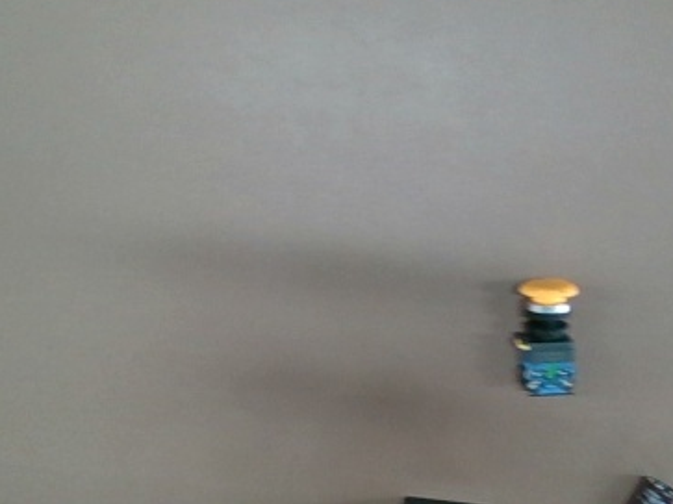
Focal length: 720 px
camera to point 203,28 distance pls
1: 32.5 in
2: 19.9 in
3: 12.2 in
4: 53.0 in
2

Could you estimate how far point 221,232 is from the camera?
1: 20.6 in
2: 5.9 in
3: 9.0 in
4: 13.6 in
1

What's the z-distance of point 89,373 from the camera?
1: 2.8 in
2: 21.3 in
3: 10.8 in
4: 5.5 in
2

Looking at this photo, what's the depth of point 501,388?
1: 50.6 in
2: 32.4 in
3: 20.8 in
4: 13.3 in
3

How much is the distance from point 89,373 to point 147,162?
1: 12.8 in
2: 6.5 in
2

What's the distance from my viewpoint to point 147,162?
1: 39.8 in
2: 20.4 in
2

So how far is point 501,388 from point 547,26?
1: 10.1 in
2: 4.8 in
3: 46.0 in
4: 21.6 in
1

